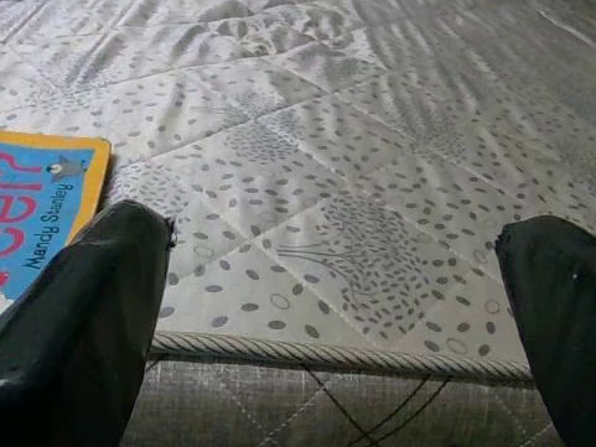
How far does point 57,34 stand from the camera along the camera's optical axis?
0.449 m

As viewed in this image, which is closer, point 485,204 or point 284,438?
point 284,438

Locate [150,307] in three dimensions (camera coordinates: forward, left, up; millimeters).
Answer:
(88, 25, -15)

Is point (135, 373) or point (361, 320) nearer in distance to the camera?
point (135, 373)

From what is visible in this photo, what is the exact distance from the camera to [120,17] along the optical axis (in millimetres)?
502

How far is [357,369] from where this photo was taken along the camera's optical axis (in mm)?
248

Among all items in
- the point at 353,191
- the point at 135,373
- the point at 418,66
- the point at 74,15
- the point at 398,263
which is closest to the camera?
the point at 135,373

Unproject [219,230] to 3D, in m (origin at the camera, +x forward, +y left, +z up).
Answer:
(0.297, 0.046, -0.004)

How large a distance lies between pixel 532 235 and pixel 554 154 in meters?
0.418

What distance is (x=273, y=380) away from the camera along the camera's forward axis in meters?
0.240

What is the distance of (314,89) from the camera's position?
46.0 cm

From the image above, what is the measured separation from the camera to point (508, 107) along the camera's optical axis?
1.702 feet

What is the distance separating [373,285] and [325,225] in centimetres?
5.2

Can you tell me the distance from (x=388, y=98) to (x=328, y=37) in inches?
5.41

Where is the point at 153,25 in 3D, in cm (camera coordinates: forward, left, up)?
(50.2, 14.6, 19.9)

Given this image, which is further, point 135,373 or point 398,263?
point 398,263

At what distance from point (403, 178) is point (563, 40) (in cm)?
56.2

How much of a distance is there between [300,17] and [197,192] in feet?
1.197

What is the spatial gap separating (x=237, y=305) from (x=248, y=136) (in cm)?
16.0

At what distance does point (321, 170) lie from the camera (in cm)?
36.4

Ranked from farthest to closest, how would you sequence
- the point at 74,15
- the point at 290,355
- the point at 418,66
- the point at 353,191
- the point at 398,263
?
the point at 418,66 → the point at 74,15 → the point at 353,191 → the point at 398,263 → the point at 290,355

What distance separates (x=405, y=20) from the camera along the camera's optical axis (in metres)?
0.673

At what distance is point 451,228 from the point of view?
34.1 cm
